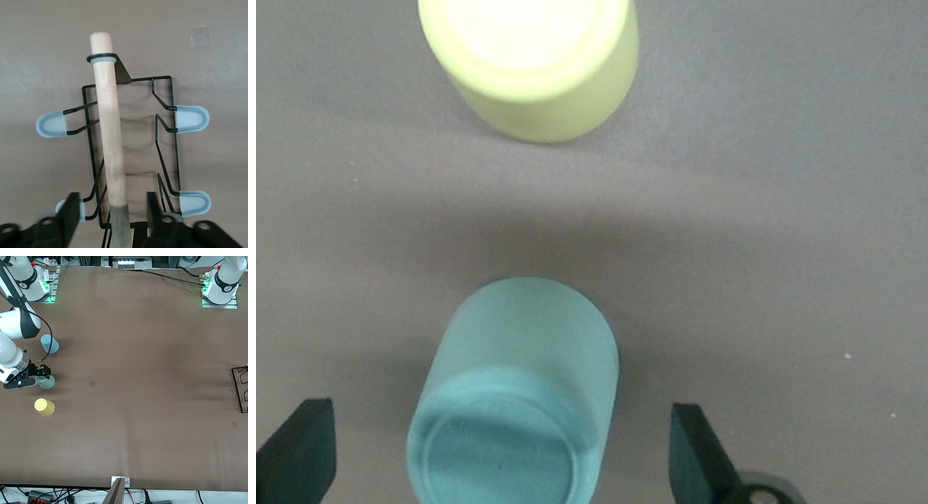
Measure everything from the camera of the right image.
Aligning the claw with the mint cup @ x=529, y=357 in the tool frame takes 0.6 centimeters right and 1.5 centimeters up.
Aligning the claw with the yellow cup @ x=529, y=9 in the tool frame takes 0.7 centimeters right and 11.3 centimeters up.
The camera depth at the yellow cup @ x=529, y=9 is 14.8 centimeters.
